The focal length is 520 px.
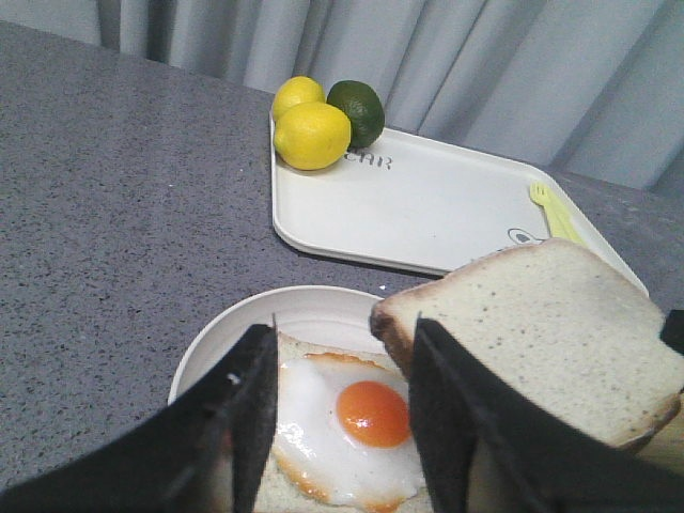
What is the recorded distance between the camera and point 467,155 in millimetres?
663

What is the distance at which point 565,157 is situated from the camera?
0.797 meters

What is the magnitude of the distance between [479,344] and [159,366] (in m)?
0.174

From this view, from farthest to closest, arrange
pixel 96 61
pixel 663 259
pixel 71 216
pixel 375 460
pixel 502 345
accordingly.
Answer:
pixel 663 259, pixel 96 61, pixel 71 216, pixel 375 460, pixel 502 345

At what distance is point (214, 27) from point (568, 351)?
0.552m

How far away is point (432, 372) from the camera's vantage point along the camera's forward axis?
0.324 ft

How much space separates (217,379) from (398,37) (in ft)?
1.966

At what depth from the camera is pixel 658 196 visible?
78.9cm

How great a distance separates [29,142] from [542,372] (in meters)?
0.404

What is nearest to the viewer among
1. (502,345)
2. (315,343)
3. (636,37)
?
(502,345)

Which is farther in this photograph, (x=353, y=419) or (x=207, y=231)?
(x=207, y=231)

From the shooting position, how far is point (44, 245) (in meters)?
0.336

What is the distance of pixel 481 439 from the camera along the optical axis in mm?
74

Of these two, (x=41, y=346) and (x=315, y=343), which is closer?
(x=41, y=346)

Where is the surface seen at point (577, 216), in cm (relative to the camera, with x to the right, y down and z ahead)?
(27.3, -1.9, 61.4)

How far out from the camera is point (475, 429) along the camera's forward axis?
77mm

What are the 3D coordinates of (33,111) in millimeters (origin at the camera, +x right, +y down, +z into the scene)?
(-265, -104, 453)

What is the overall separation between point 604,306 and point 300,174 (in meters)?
0.309

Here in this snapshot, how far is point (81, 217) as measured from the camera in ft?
1.204

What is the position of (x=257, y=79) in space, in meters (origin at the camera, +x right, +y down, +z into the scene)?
(-0.106, -0.189, 0.648)

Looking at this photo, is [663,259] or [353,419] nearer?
[353,419]

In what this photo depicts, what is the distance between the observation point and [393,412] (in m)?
0.282

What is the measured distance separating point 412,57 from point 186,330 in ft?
1.556
